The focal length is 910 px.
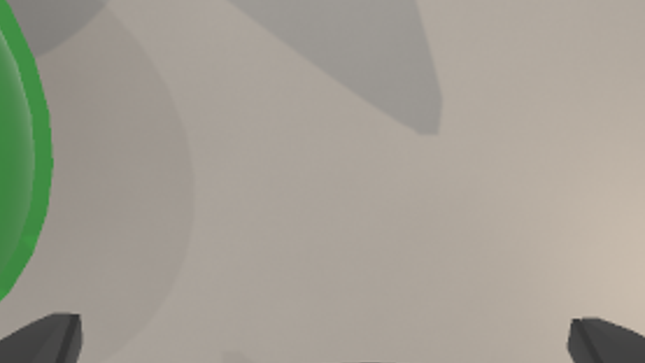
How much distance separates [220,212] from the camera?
0.184m

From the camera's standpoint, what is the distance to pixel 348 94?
0.570 ft

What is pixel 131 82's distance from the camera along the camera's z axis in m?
0.169

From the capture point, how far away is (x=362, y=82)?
6.80 inches

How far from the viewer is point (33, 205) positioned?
15.1 cm
